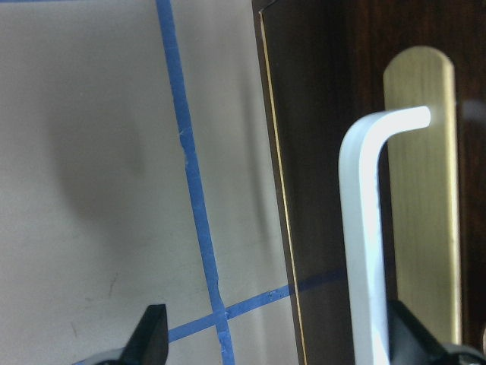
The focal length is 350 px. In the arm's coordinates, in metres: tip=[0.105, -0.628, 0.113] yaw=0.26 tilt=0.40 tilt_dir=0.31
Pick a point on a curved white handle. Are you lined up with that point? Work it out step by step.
Curved white handle: at (361, 229)
Where the gripper would land: (203, 247)
Error right in the image ~ 0.018 m
Error up in the image ~ 0.044 m
Image right, in the arm's axes = (cos(yaw), sin(yaw)) = (cos(0.26), sin(0.26)) = (0.966, 0.257)
Image up, in the arm's axes = (-sin(yaw), cos(yaw)) = (-0.257, 0.966)
Move = error right * image right + error up * image up = 0.018 * (0.966, 0.257) + 0.044 * (-0.257, 0.966) = (0.006, 0.047) m
Goal = tip + move = (0.105, -0.628) + (0.006, 0.047) = (0.111, -0.581) m
Length of the move = sqrt(0.006**2 + 0.047**2) = 0.047 m
Lined up (within 0.02 m)? 0.047 >= 0.02, so no
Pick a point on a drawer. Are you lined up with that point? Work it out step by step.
Drawer: at (319, 152)
Where the gripper would land: (203, 247)
Error right in the image ~ 0.055 m
Error up in the image ~ 0.071 m
Image right, in the arm's axes = (cos(yaw), sin(yaw)) = (cos(0.26), sin(0.26)) = (0.966, 0.257)
Image up, in the arm's axes = (-sin(yaw), cos(yaw)) = (-0.257, 0.966)
Move = error right * image right + error up * image up = 0.055 * (0.966, 0.257) + 0.071 * (-0.257, 0.966) = (0.035, 0.083) m
Goal = tip + move = (0.105, -0.628) + (0.035, 0.083) = (0.140, -0.545) m
Length of the move = sqrt(0.035**2 + 0.083**2) = 0.090 m
Lined up (within 0.02 m)? 0.090 >= 0.02, so no
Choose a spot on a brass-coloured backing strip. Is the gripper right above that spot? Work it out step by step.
Brass-coloured backing strip: at (425, 191)
Where the gripper would land: (203, 247)
Error right in the image ~ 0.043 m
Error up in the image ~ 0.057 m
Image right, in the arm's axes = (cos(yaw), sin(yaw)) = (cos(0.26), sin(0.26)) = (0.966, 0.257)
Image up, in the arm's axes = (-sin(yaw), cos(yaw)) = (-0.257, 0.966)
Move = error right * image right + error up * image up = 0.043 * (0.966, 0.257) + 0.057 * (-0.257, 0.966) = (0.027, 0.066) m
Goal = tip + move = (0.105, -0.628) + (0.027, 0.066) = (0.132, -0.562) m
Length of the move = sqrt(0.027**2 + 0.066**2) = 0.071 m
Lined up (within 0.02 m)? 0.071 >= 0.02, so no
